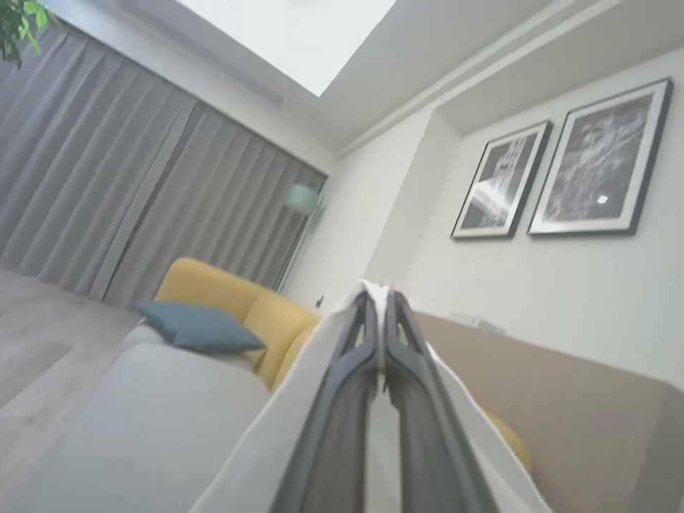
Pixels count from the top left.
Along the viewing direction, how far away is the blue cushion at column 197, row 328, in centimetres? 161.2 cm.
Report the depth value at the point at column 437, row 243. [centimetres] 200.9 cm.
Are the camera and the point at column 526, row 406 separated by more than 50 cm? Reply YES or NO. YES.
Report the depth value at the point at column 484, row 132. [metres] 2.096 m.
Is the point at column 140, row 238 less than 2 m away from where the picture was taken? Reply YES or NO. NO.
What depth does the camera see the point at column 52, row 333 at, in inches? 80.9 in.
